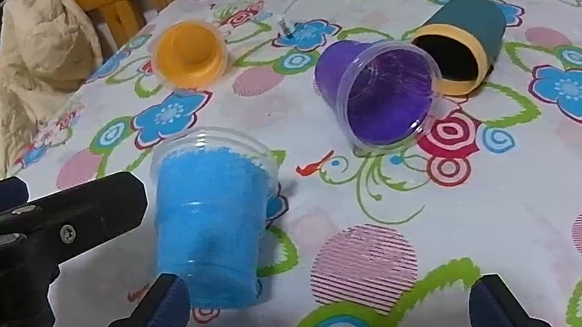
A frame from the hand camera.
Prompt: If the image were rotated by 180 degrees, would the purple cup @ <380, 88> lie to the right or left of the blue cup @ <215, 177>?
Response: Left.

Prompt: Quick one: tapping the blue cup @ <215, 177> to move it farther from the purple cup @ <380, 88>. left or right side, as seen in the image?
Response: Right.

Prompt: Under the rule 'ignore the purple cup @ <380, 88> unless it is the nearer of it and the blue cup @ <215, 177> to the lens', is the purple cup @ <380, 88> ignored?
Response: Yes.

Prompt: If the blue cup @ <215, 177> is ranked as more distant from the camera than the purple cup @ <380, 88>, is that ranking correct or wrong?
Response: Wrong.

